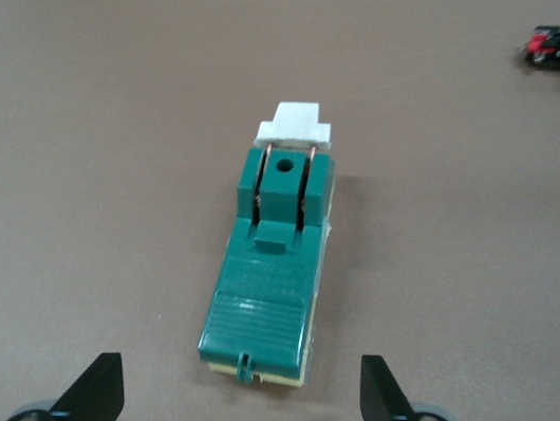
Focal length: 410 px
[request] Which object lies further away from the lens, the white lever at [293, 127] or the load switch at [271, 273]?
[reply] white lever
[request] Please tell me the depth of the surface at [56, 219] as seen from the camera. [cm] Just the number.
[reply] 25.2
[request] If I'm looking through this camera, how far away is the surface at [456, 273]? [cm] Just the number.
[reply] 21.3
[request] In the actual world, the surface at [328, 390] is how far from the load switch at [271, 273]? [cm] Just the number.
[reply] 5.9
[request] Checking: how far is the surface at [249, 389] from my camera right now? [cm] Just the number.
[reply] 18.4
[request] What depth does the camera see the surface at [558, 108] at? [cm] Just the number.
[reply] 28.1
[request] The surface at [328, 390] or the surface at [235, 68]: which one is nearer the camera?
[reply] surface at [328, 390]
